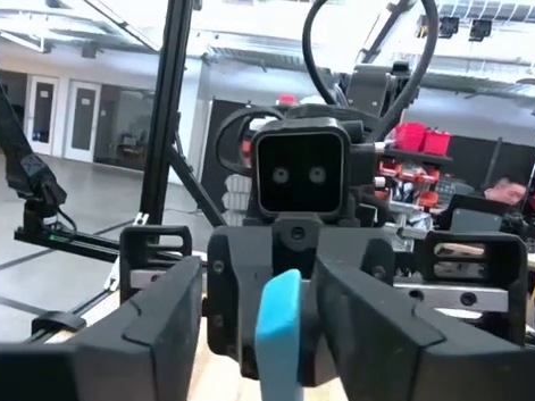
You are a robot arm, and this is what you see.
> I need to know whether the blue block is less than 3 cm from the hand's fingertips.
Yep.
